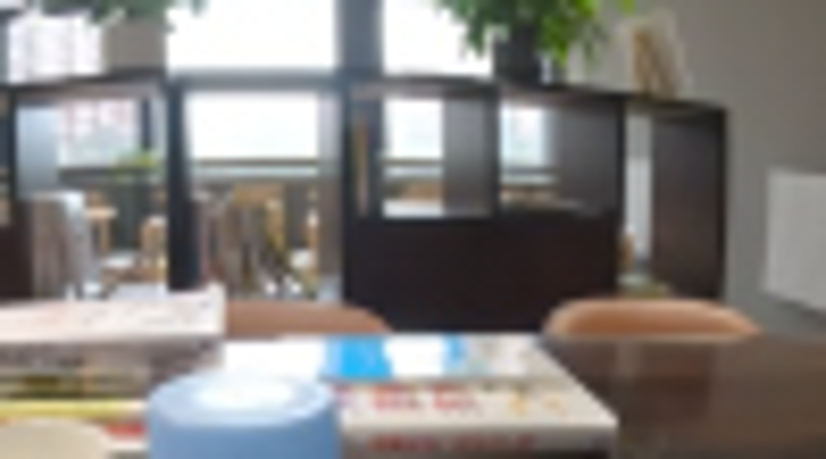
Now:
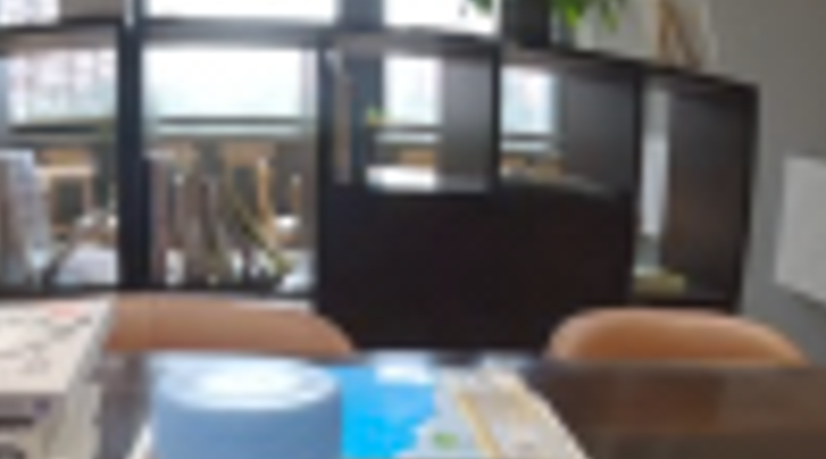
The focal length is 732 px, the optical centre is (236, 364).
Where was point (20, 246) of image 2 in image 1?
[77, 277]
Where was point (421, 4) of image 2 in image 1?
[419, 47]
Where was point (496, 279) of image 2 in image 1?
[500, 293]
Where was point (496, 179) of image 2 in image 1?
[497, 205]
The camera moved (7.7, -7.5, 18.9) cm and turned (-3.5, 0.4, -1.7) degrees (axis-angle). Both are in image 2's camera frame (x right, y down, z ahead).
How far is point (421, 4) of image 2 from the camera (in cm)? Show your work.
In image 1: (419, 47)
Lens distortion: too large to triangulate
Depth by eye: about 539.1 cm
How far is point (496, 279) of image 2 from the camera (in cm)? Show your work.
In image 1: (500, 293)
Lens distortion: too large to triangulate
Depth by eye: about 153.1 cm
